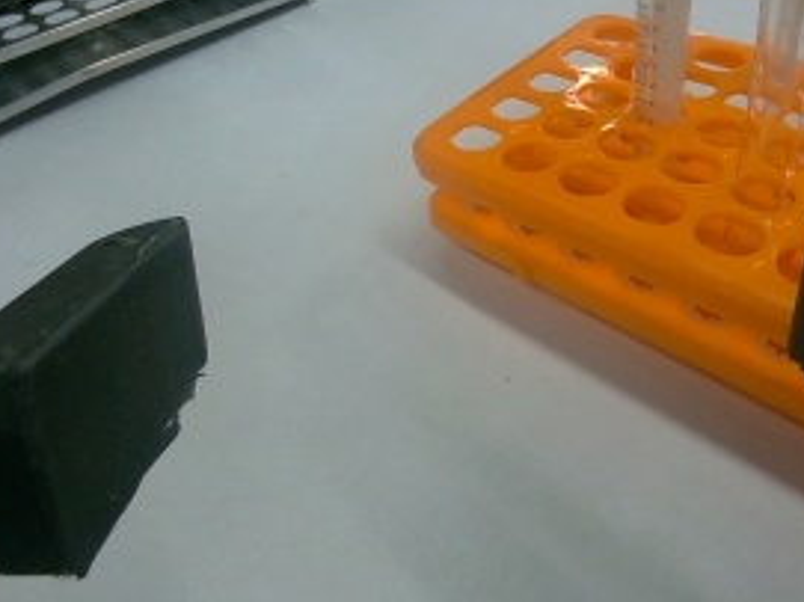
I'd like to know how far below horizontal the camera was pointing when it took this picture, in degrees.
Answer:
around 46°
